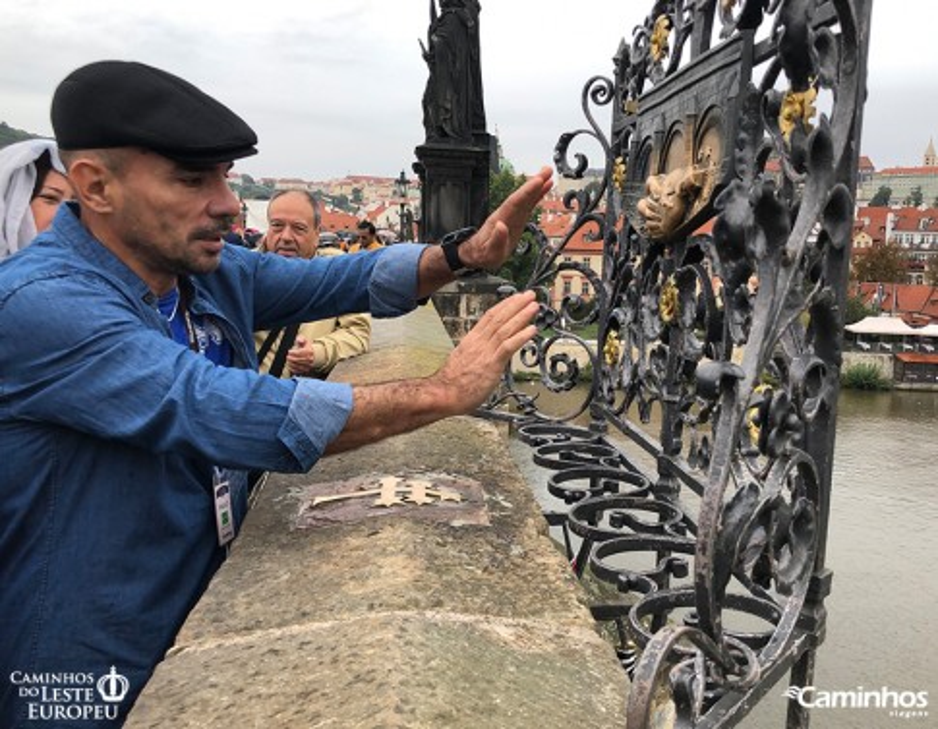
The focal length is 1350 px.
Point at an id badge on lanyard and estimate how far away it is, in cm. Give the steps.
Location: (223, 507)
Opposite edges: (219, 468), (227, 544)
Size in the image = sqrt((227 - 219)^2 + (544 - 468)^2) = 76 px
Physical size ≈ 11.5 cm
Distance = focal length * physical size / size in the image = 1350 * 11.5 / 76 = 204.3 cm
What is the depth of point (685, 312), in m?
2.62
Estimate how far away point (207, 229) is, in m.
1.93
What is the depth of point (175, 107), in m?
1.83
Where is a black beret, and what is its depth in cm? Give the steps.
Location: (146, 115)
Opposite edges: (55, 95), (256, 138)
Size in the image = sqrt((256 - 55)^2 + (138 - 95)^2) = 206 px
Physical size ≈ 27.8 cm
Distance = focal length * physical size / size in the image = 1350 * 27.8 / 206 = 182.2 cm
